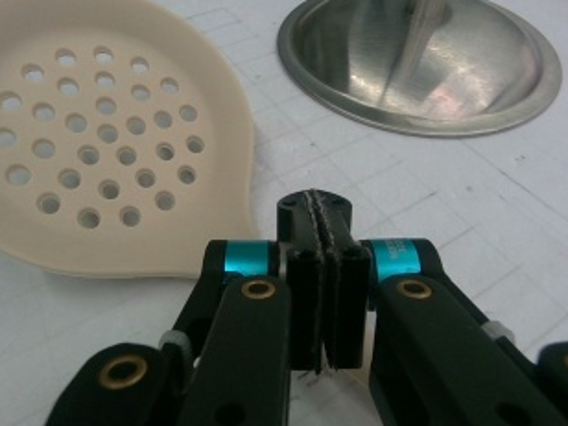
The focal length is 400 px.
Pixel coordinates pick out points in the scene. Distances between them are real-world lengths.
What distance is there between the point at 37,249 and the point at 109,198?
0.03m

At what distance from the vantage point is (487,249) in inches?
5.57

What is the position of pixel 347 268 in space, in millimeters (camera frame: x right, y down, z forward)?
(11, 10, 71)

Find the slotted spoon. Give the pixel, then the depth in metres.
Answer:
(76,130), 0.135 metres

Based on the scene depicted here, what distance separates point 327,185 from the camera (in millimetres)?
158

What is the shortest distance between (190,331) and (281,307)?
1.8 centimetres

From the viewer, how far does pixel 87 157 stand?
0.446 feet

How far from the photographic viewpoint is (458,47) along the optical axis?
8.27 inches

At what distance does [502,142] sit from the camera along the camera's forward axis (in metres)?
0.17

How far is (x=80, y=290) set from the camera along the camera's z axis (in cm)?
12.9

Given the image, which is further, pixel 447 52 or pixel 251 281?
pixel 447 52

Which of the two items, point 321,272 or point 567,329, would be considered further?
point 567,329

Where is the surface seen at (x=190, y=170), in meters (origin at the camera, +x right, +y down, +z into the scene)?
(-0.035, -0.016, 0.148)

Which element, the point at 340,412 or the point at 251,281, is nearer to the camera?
the point at 251,281

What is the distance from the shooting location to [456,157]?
0.17m

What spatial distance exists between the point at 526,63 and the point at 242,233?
6.82 inches

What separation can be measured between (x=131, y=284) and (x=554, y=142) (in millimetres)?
181

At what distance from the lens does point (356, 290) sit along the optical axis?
72mm
